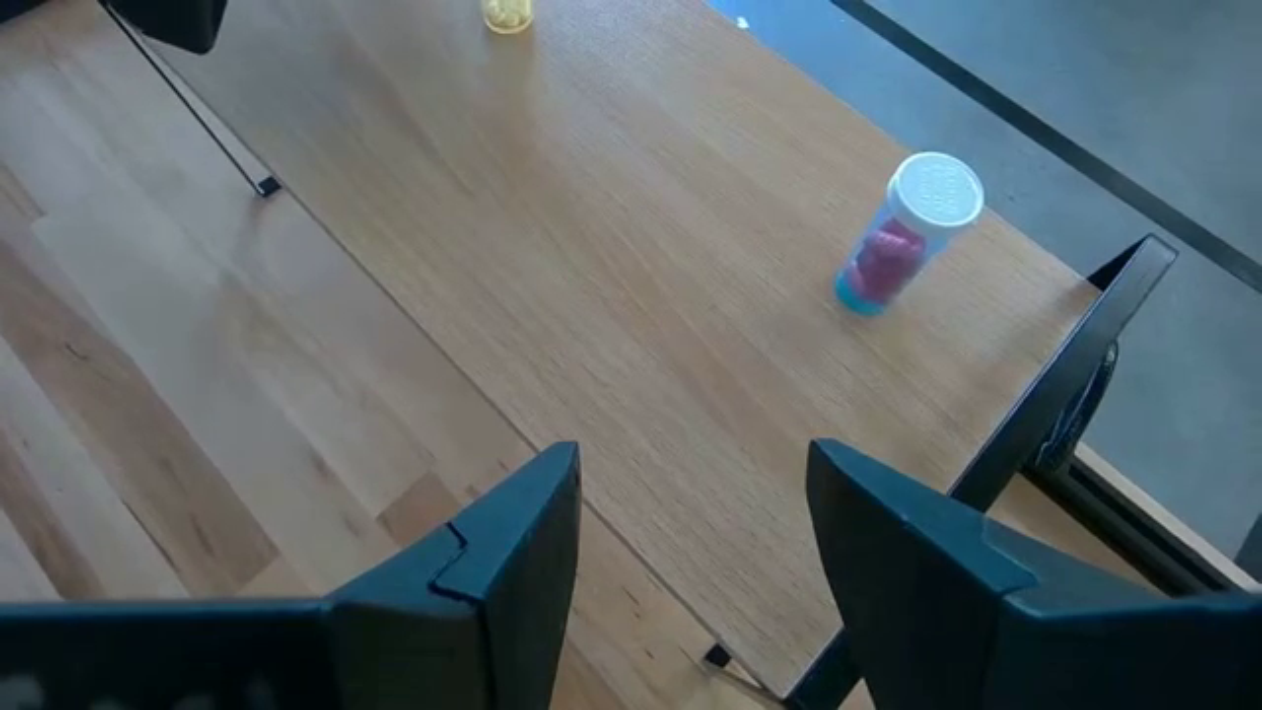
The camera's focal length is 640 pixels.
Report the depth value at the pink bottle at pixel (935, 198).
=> 18.5 cm
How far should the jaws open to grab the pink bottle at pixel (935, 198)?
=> 2.3 cm
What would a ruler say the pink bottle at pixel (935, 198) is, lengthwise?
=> 6.4 cm
